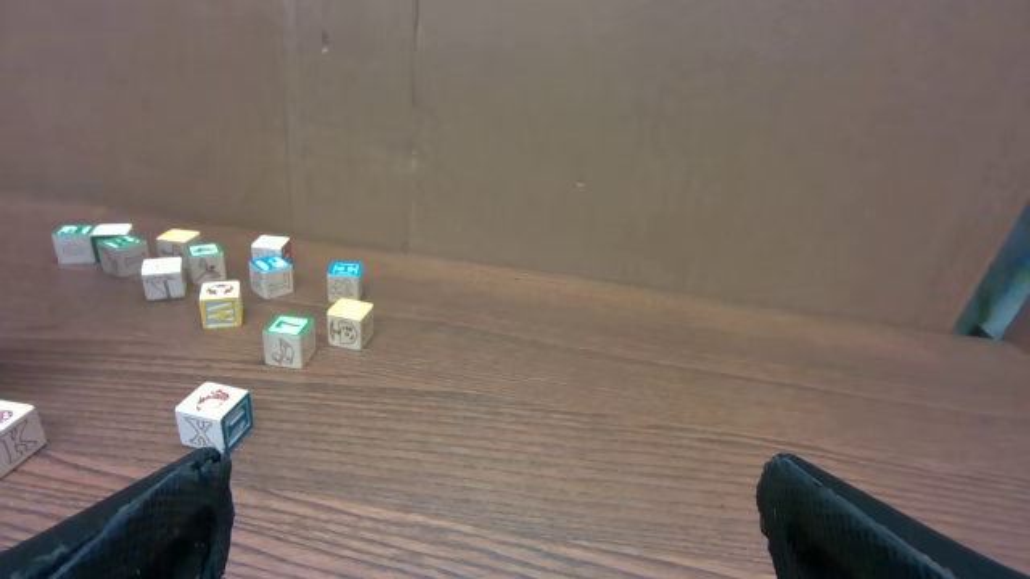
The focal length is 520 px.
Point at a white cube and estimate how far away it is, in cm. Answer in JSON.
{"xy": [269, 267], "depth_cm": 49.7}
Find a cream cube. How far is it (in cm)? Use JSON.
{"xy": [287, 336], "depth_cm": 40.1}
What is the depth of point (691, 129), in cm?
56.0
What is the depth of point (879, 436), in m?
0.424
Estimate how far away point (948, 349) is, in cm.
58.5
